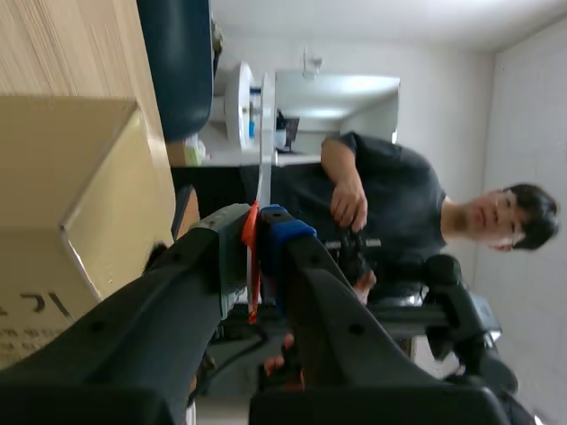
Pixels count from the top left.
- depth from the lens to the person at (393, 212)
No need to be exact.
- 108 centimetres
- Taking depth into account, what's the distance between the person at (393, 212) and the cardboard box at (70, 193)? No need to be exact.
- 103 centimetres
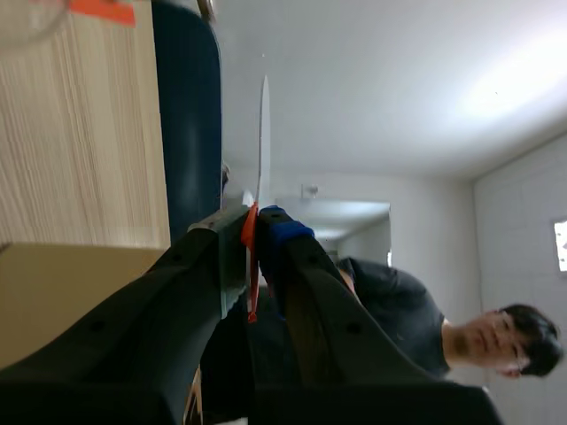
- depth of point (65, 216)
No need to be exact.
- 29 centimetres
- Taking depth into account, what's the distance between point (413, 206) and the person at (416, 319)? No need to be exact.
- 190 centimetres
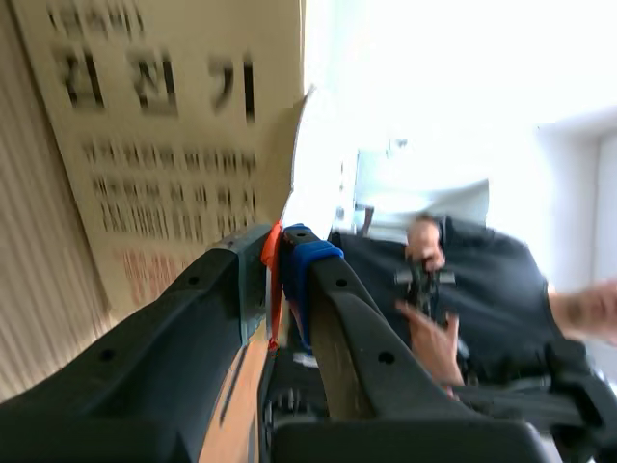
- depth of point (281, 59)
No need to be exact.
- 13 centimetres
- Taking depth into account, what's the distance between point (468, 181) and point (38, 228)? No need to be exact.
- 305 centimetres
